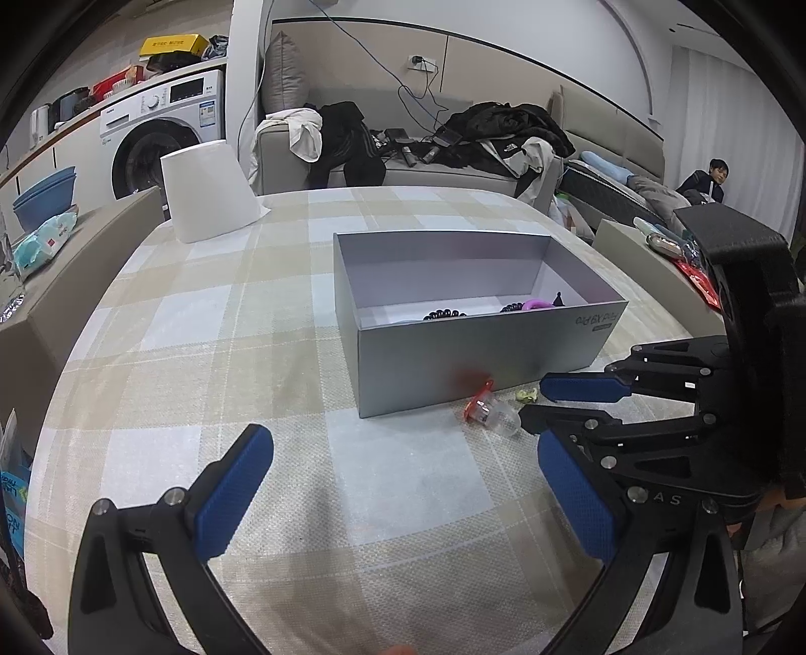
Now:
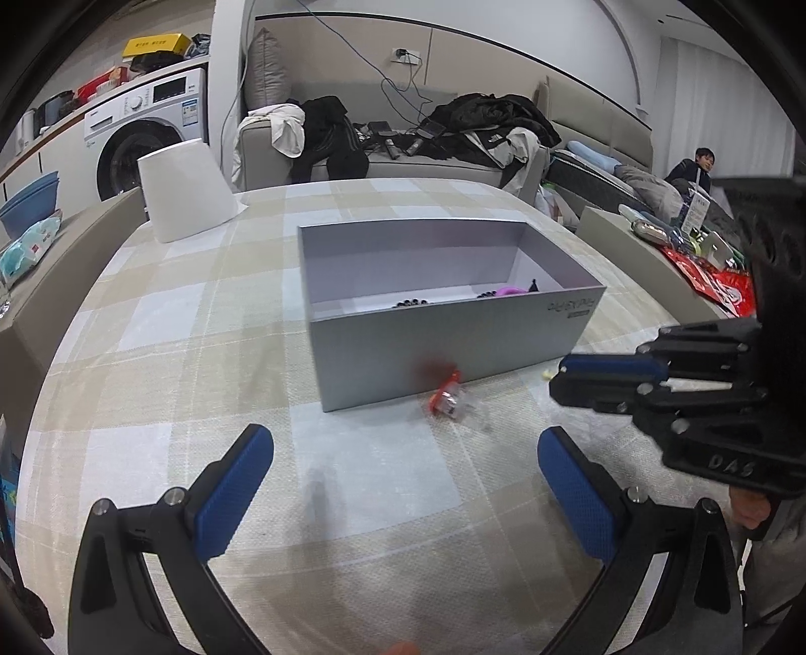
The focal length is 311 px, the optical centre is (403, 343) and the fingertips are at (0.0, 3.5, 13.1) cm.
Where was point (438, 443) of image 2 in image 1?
[471, 449]
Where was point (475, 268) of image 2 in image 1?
[500, 280]
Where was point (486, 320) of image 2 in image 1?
[518, 333]
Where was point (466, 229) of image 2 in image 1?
[493, 242]
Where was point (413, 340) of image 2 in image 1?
[449, 350]
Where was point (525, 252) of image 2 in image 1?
[549, 266]
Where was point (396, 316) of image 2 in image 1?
[434, 327]
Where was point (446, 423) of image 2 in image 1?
[479, 431]
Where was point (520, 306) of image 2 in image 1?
[549, 319]
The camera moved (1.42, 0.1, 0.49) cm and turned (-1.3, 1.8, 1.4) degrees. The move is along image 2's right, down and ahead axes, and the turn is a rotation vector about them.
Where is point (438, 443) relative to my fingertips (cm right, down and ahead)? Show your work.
Same point in image 1: (471, 449)
Lens distortion: too large to triangulate
Estimated depth ≈ 15.4 cm
Right of the camera ≈ 1.8 cm
Down from the camera ≈ 5.1 cm
From the fingertips = (right, down, depth) - fingertips = (1.8, 5.1, 15.4) - (0.0, 3.5, 13.1) = (1.8, 1.6, 2.3) cm
If I closed now, would that point be between the fingertips? no
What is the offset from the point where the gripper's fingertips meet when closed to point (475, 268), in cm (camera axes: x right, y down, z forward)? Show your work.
Same point in image 1: (500, 280)
Lens distortion: too large to triangulate
Estimated depth ≈ 25.0 cm
Right of the camera ≈ 6.0 cm
Down from the camera ≈ -6.2 cm
From the fingertips = (right, down, depth) - fingertips = (6.0, -6.2, 25.0) - (0.0, 3.5, 13.1) = (6.0, -9.7, 11.9) cm
If I closed now, would that point be between the fingertips? no
